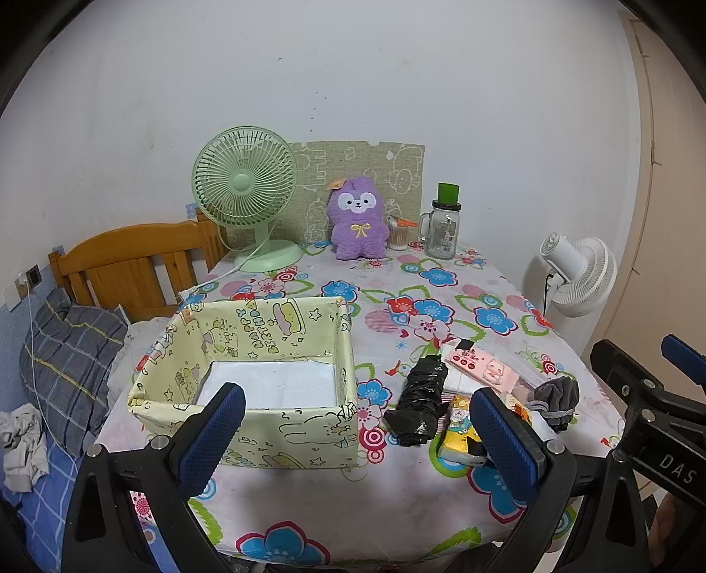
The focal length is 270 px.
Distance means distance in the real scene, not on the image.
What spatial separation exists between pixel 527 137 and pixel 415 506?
3.121ft

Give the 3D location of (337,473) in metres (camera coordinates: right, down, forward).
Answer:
(-0.015, 0.173, 0.209)

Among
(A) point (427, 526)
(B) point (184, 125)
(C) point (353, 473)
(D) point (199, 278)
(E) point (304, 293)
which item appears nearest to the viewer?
(A) point (427, 526)

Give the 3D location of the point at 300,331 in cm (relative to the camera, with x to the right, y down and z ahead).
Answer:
(-6.1, 5.1, 30.7)

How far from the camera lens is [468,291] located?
0.513 metres

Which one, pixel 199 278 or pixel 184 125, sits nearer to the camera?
pixel 184 125

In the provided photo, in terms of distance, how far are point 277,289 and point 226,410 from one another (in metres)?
0.452

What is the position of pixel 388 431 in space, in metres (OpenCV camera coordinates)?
(0.037, 0.150, 0.252)

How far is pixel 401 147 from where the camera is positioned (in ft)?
2.171

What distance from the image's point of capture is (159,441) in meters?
0.058

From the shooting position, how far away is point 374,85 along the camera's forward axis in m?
0.574

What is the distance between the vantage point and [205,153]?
42.9cm

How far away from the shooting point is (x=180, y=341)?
257 millimetres

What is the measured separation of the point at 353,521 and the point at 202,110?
0.900 m

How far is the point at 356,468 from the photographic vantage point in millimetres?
214

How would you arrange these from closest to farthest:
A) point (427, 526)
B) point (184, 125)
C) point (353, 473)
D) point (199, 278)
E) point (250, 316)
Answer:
point (427, 526), point (353, 473), point (250, 316), point (184, 125), point (199, 278)

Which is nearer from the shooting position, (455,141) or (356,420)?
(356,420)

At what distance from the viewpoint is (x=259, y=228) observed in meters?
0.617

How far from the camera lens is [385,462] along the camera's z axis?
219 millimetres

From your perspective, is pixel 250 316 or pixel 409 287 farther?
pixel 409 287

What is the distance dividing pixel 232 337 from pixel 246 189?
305 mm

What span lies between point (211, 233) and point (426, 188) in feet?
2.023

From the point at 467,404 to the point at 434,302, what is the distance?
24.7 centimetres
